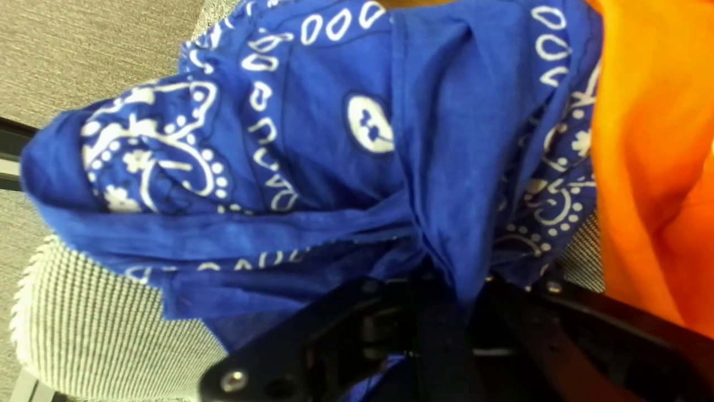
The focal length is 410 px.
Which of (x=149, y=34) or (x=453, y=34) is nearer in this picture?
(x=453, y=34)

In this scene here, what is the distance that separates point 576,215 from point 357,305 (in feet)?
0.228

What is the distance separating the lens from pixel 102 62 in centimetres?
104.3

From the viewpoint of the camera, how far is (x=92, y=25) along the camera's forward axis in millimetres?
1044

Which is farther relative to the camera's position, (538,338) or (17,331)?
(17,331)

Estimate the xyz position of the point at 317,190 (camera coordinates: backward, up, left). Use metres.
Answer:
(-0.110, 0.004, 0.011)

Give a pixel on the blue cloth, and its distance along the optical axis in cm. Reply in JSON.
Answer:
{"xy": [335, 139], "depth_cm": 10.7}

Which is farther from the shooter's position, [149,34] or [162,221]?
[149,34]

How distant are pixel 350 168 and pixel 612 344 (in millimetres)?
81

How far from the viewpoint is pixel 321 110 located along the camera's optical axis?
0.107 metres

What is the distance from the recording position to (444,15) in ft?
0.343

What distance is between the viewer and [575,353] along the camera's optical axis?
0.284ft

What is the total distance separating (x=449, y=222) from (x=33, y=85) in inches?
51.77

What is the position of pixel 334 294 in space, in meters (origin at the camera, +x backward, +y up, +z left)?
(-0.116, -0.026, 0.007)

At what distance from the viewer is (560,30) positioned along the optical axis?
105 mm

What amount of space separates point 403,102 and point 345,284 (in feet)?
0.184

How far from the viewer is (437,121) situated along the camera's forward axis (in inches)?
3.96

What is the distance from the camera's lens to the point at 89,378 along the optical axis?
0.596ft
